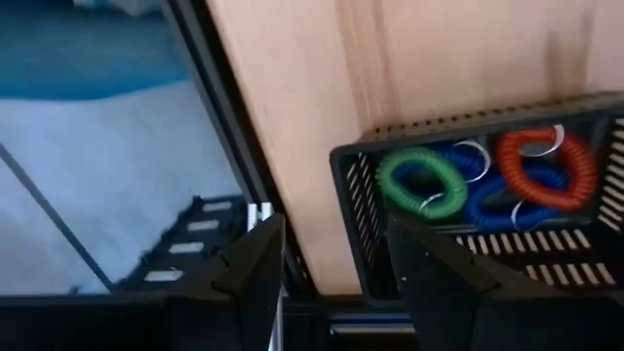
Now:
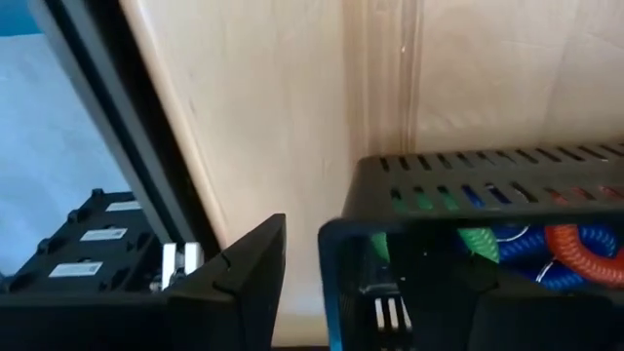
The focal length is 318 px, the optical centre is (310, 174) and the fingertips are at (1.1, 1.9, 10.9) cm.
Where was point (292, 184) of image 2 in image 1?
[327, 156]
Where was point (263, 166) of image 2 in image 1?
[308, 145]
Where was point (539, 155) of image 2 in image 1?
[479, 116]
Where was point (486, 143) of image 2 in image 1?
[447, 114]
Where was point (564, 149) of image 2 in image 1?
[500, 112]
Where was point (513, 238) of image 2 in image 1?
[477, 178]
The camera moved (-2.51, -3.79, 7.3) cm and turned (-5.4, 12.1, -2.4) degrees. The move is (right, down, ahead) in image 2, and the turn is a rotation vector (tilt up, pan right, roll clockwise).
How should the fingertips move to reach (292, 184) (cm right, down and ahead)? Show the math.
Match in image 1: (327, 156)
Lens distortion: small
Without the rotation = (327, 156) rotated by (5.4, -12.1, 2.4) degrees = (261, 125)
Disparity in y = 125 - 184 = -59 px
Pixels from centre = 125 - 174 = -49 px
Depth = (focal length * move down - pixels from centre * move ahead) / disparity = (318 * (-3.79) - (-49) * 7.3) / (-59) = (-1205.22 - (-357.7)) / (-59) = -847.52 / (-59) = 14.4 cm
Right of the camera = (x - centre x) * depth / focal length = (292 - 310) * 14.4 / 318 = -0.8 cm
Down from the camera = (y - centre y) * depth / focal length = (184 - 174) * 14.4 / 318 = 0.5 cm
Offset = (right, down, depth) - fingertips = (-0.8, 0.5, 14.4) - (1.1, 1.9, 10.9) = (-1.9, -1.4, 3.5) cm
If I closed now, would that point be between the fingertips? no
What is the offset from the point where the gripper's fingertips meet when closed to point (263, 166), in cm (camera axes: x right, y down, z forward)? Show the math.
Match in image 1: (308, 145)
Lens distortion: small
Without the rotation = (308, 145) rotated by (5.4, -12.1, 2.4) degrees = (241, 112)
Disparity in y = 112 - 166 = -54 px
Pixels from centre = 112 - 174 = -62 px
Depth = (focal length * move down - pixels from centre * move ahead) / disparity = (318 * (-3.79) - (-62) * 7.3) / (-54) = (-1205.22 - (-452.6)) / (-54) = -752.62 / (-54) = 13.9 cm
Right of the camera = (x - centre x) * depth / focal length = (263 - 310) * 13.9 / 318 = -2.1 cm
Down from the camera = (y - centre y) * depth / focal length = (166 - 174) * 13.9 / 318 = -0.3 cm
Offset = (right, down, depth) - fingertips = (-2.1, -0.3, 13.9) - (1.1, 1.9, 10.9) = (-3.2, -2.2, 3.0) cm
If I closed now, would that point be between the fingertips? no
